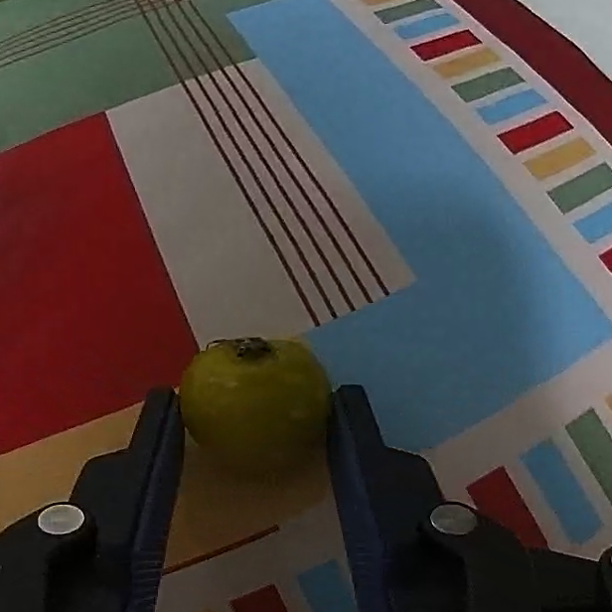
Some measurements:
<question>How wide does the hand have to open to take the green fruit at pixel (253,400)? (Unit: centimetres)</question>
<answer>About 2.9 centimeters.</answer>
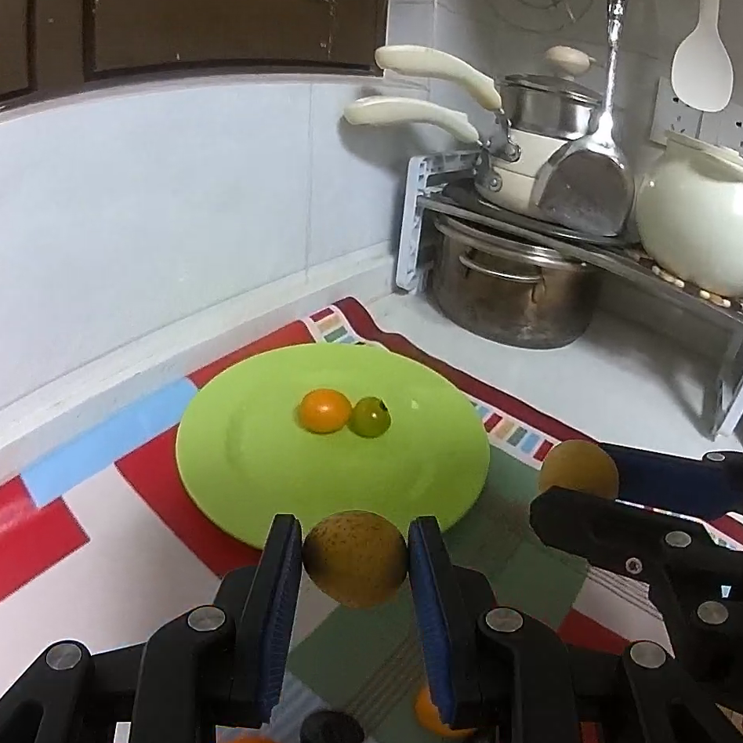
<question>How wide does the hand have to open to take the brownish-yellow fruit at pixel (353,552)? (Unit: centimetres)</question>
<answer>About 2.6 centimeters.</answer>
